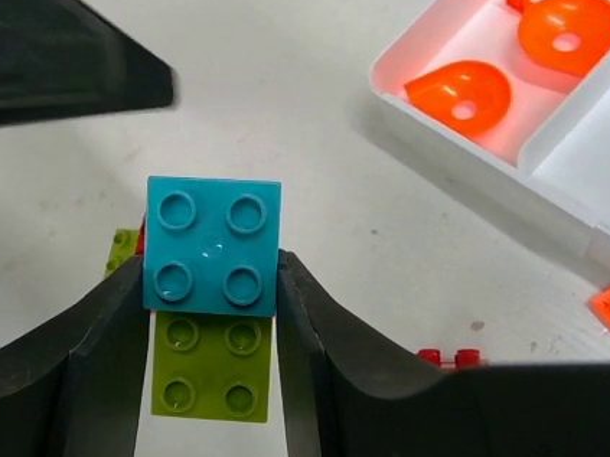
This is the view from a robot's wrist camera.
**Can you confirm whether the lime green brick @ <211, 365> is wider than 14 mm?**
Yes

**From the teal brick @ <212, 244>, in which camera directions and by how much does the lime green brick @ <211, 365> lie? Left/right, up/down, forward/back please. In millimetres, please. Positive means right and down and forward.**
(-1, 29, 5)

